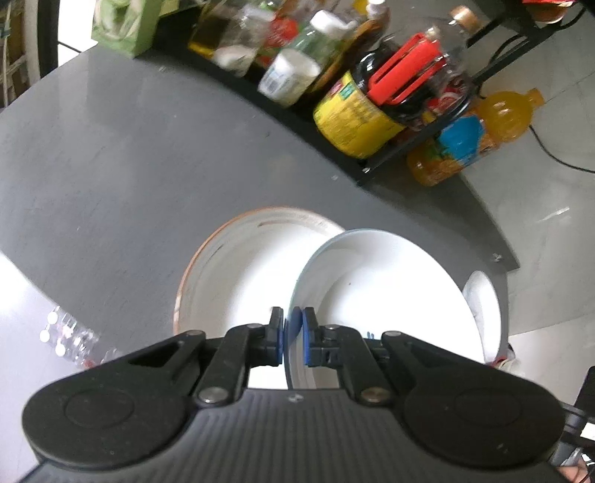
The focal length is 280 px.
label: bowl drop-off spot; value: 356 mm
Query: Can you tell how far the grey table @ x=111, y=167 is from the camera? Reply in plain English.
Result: The grey table @ x=111, y=167 sits about 20.2 cm away.
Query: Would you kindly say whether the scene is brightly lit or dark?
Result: The scene is brightly lit.
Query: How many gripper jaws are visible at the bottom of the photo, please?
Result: Two jaws
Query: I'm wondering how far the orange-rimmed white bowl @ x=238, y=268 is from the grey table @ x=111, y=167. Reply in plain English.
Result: I get 15.2 cm.
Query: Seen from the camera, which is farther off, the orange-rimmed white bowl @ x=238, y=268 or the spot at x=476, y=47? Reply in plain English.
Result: The spot at x=476, y=47 is the farther one.
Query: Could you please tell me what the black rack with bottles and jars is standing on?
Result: The black rack is standing on the grey table.
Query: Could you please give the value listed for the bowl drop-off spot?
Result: 356 mm
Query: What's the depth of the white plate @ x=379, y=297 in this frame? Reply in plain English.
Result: Depth: 20.6 cm.
